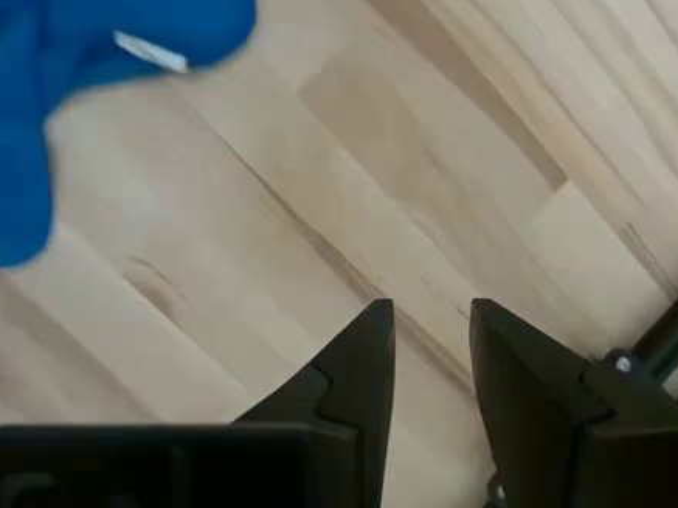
### Project the fingertip-to-blue cloth at x=14, y=13 vector onto the approach axis: how long is it (cm)? Just the number.
16.8

### Where is the blue cloth at x=14, y=13 left-right relative to the gripper fingers, and how far (cm)? Just the number. Count right as positive.
-19.5

### Vertically, in the gripper's view, how far is the blue cloth at x=14, y=13 from the jaws' center line (cm)? Just the number. Positive means down.
-7.0

